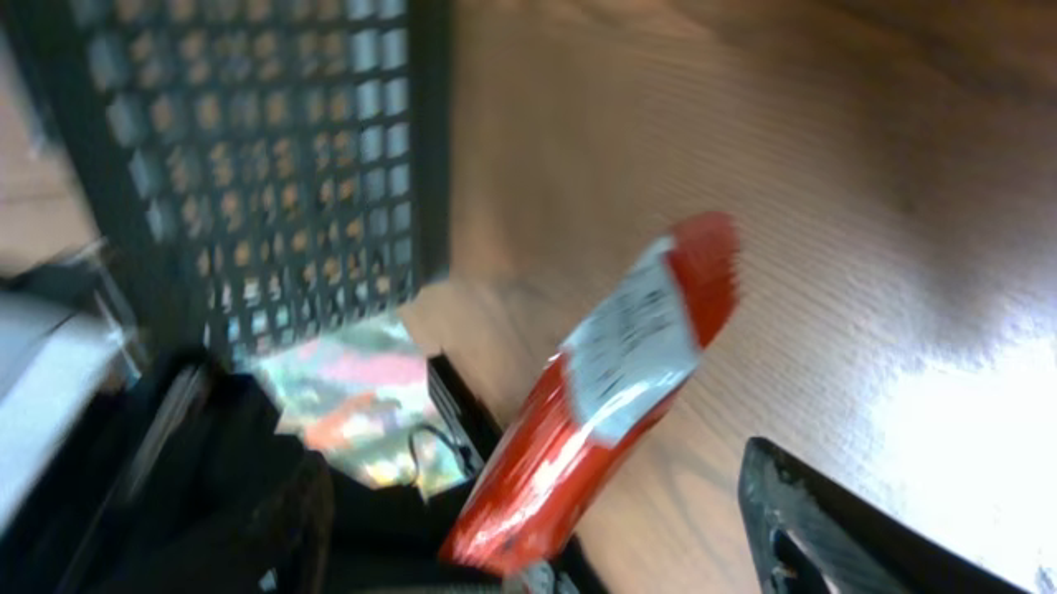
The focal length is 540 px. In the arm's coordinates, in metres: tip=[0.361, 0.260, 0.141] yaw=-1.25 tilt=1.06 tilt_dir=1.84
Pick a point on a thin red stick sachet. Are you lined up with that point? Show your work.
Thin red stick sachet: pixel (625, 360)
Spot straight below the gripper: (954, 319)
Offset right in the picture ≈ 0.007 m, ignoring height (the point only appears left of the landing spot because of the viewpoint)
Offset up in the picture ≈ 0.026 m, ignoring height (the point only appears below the landing spot because of the viewpoint)
Picture right, in the arm's axes = (cos(yaw), sin(yaw)) = (cos(-1.25), sin(-1.25)) = (0.315, -0.949)
Picture up, in the arm's axes = (-sin(yaw), cos(yaw)) = (0.949, 0.315)
Move = offset right × picture right + offset up × picture up = 0.007 × (0.315, -0.949) + 0.026 × (0.949, 0.315) = (0.027, 0.002) m
New position = tip + move = (0.361, 0.260) + (0.027, 0.002) = (0.388, 0.262) m
Length of the move = √(0.027² + 0.002²) = 0.027 m
Lined up (within 0.02 m)? 0.027 ≥ 0.02, so no
